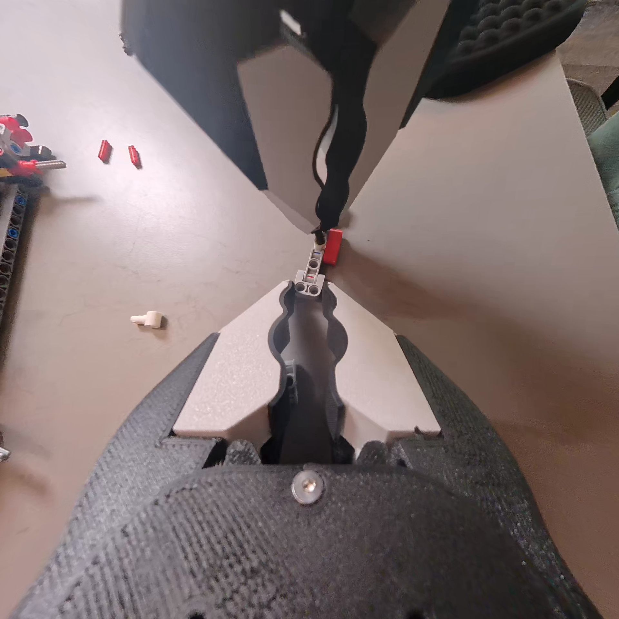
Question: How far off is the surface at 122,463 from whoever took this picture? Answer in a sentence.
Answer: Looking through the camera, the surface at 122,463 is about 0.057 m away.

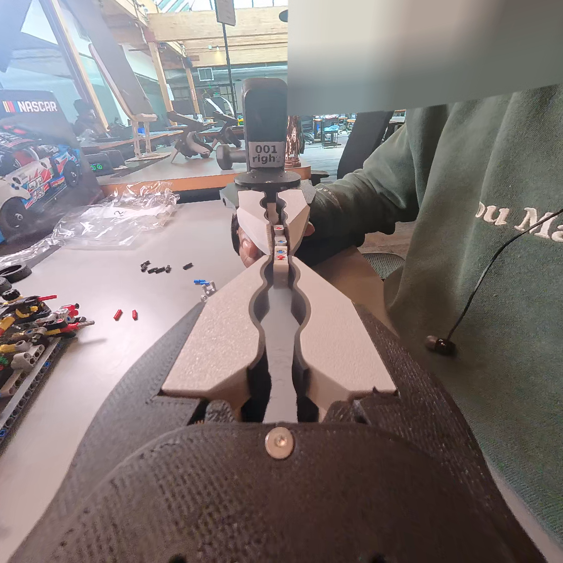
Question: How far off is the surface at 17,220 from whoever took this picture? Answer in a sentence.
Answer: Looking through the camera, the surface at 17,220 is about 0.468 m away.

